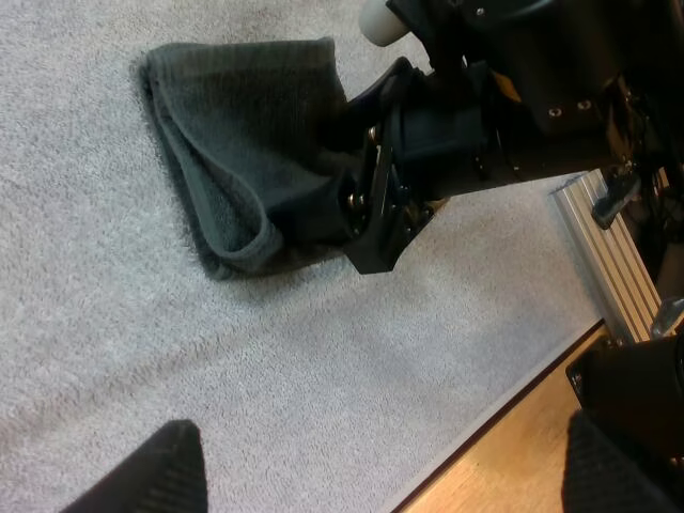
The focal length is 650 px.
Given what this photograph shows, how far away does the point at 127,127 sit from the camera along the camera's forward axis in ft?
1.196

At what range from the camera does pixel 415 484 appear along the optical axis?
1.365ft

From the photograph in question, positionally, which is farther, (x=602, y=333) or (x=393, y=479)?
(x=602, y=333)

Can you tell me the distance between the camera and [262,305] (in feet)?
1.260

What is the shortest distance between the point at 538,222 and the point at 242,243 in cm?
30.6

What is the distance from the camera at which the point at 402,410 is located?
1.399 ft

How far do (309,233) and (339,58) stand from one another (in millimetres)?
194

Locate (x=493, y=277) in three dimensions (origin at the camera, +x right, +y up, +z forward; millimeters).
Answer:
(109, -7, 520)

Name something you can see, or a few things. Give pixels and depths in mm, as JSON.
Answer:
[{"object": "ribbed metal rail", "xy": [609, 258], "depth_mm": 600}]

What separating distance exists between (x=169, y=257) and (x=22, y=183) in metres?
0.079

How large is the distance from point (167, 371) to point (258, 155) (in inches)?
5.53

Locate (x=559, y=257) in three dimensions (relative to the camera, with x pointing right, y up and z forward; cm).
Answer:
(18.1, 1.0, 58.4)

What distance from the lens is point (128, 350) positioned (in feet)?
1.081

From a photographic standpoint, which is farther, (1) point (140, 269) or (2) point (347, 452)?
(2) point (347, 452)

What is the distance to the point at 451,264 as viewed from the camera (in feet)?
1.621

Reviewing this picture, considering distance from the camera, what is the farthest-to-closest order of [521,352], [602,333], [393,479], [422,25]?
[602,333], [521,352], [393,479], [422,25]

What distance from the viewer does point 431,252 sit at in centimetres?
48.4

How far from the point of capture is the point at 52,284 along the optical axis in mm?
317
